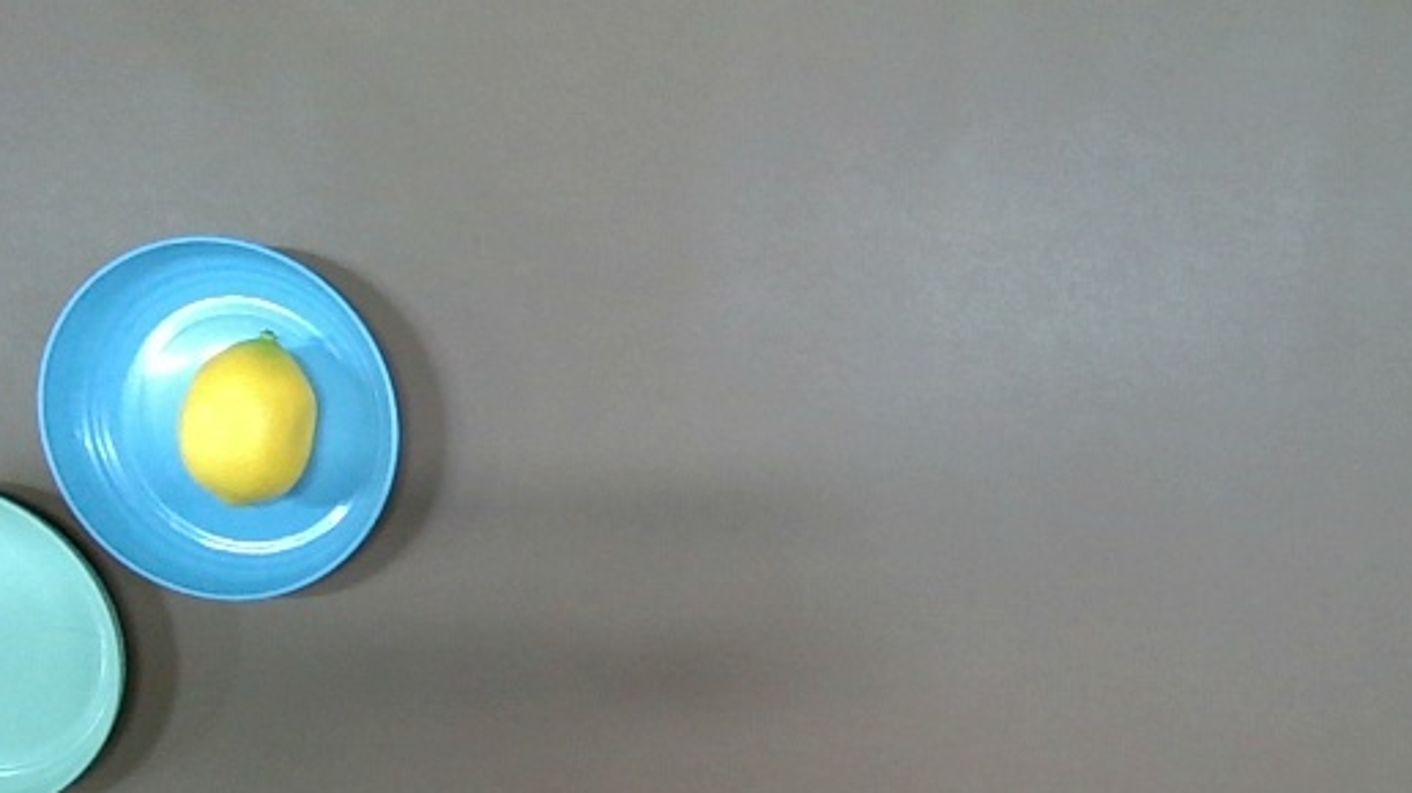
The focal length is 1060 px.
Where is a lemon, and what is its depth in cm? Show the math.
Location: (247, 417)
Endpoints: (213, 356), (282, 492)
Apparent size = sqrt((282 - 213)**2 + (492 - 356)**2) = 153 px
Real size ~ 7.7 cm
Depth = focal length * real size / apparent size = 1060 * 7.7 / 153 = 53.3 cm
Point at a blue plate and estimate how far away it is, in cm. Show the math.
Location: (168, 304)
Endpoints: (39, 418), (398, 418)
Apparent size = 398 - 39 = 359 px
Real size ~ 19.9 cm
Depth = focal length * real size / apparent size = 1060 * 19.9 / 359 = 58.8 cm
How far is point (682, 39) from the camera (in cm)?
55.8
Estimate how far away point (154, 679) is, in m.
0.628
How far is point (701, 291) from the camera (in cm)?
58.1
